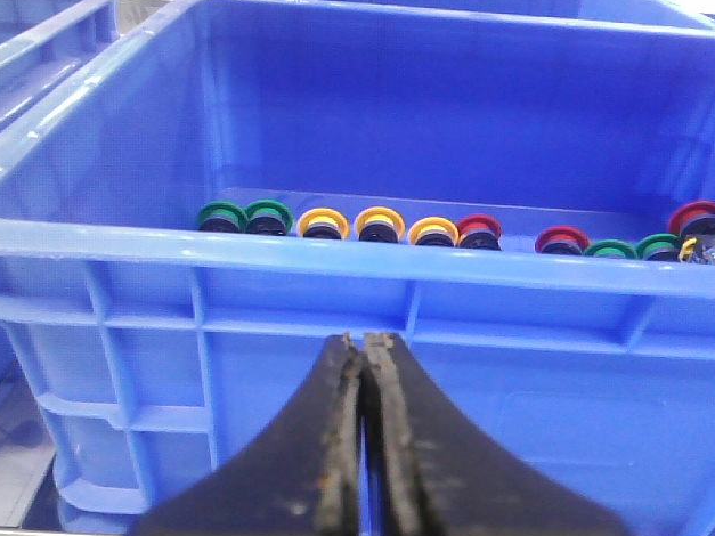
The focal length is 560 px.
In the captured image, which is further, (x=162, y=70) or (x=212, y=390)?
(x=162, y=70)

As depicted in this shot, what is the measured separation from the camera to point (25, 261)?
0.533ft

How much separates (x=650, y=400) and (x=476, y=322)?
0.246ft

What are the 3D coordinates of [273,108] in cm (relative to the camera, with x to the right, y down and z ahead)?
(-6.8, -12.9, 44.9)

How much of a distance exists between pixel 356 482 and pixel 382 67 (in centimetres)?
39.4

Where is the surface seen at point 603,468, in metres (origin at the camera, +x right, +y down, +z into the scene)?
(0.097, 0.078, 0.225)

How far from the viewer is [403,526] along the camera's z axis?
67mm

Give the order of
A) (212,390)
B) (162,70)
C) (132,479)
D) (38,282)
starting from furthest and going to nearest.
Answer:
(162,70)
(132,479)
(212,390)
(38,282)

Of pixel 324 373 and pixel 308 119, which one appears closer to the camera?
pixel 324 373

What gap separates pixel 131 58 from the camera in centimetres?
28.3

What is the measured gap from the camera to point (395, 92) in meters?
0.440

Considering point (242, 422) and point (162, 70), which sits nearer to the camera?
point (242, 422)

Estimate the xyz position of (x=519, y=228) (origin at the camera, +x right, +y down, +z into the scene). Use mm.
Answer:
(139, -34, 478)

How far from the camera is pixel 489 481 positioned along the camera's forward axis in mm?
65

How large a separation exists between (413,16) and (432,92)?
60mm

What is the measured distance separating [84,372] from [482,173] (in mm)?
373

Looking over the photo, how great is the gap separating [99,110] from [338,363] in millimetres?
205

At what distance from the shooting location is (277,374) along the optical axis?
191 mm

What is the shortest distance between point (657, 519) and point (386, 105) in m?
0.329

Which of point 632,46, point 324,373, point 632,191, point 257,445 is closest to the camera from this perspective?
point 257,445

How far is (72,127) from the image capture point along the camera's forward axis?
22.6 centimetres

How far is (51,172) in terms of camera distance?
0.694ft

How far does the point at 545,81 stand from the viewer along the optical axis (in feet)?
1.420
